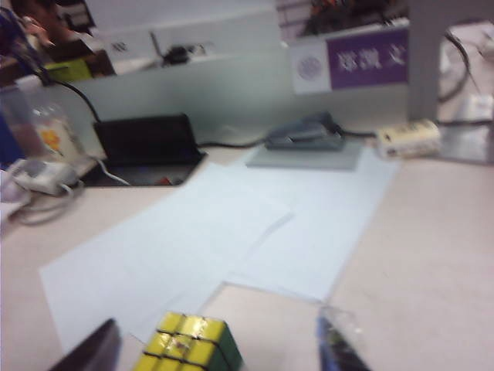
Prompt: Along its longest axis, how long is the stapler? Answer in cm.
Response: I make the stapler about 11.7 cm.

Prompt: how wide would u say the stapler is
Answer in cm.
Response: 5.2 cm

Prompt: Please give distance of the stapler at (316, 133) from the bottle at (49, 117). Answer in cm.
Response: Close to 52.1 cm.

